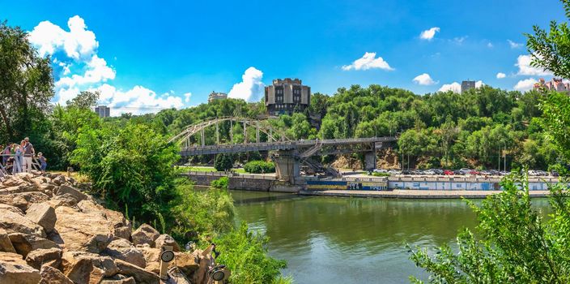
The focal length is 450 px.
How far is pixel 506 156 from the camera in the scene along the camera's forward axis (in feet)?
258

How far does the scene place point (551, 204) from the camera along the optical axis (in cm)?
824

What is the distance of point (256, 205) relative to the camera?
51.8 metres

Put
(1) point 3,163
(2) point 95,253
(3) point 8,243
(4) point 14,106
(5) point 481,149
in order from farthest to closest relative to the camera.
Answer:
(5) point 481,149 > (4) point 14,106 > (1) point 3,163 > (2) point 95,253 > (3) point 8,243

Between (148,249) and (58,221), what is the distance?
6.64ft

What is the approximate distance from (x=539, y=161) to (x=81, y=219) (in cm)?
7986

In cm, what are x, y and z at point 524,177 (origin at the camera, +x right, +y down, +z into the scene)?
(448, 66, 845)

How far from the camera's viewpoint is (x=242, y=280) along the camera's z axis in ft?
45.8

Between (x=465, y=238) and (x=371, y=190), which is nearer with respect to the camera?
(x=465, y=238)

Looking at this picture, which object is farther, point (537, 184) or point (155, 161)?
point (537, 184)

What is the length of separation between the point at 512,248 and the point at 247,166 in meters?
72.7

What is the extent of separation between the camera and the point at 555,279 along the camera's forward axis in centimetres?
735

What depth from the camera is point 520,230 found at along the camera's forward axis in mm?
7590

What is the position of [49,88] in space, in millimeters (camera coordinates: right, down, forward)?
(-15533, -3556, 29812)

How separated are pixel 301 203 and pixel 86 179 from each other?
125 ft

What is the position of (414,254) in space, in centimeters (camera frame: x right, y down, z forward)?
(252, 219, 882)

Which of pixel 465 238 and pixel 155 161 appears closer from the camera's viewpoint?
pixel 465 238

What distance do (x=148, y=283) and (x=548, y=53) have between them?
8388mm

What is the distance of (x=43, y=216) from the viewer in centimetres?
868

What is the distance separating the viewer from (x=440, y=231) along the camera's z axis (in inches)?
1414

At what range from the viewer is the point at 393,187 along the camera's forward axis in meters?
58.5

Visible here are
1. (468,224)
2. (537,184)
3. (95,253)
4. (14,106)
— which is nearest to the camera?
(95,253)

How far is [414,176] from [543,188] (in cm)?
1668
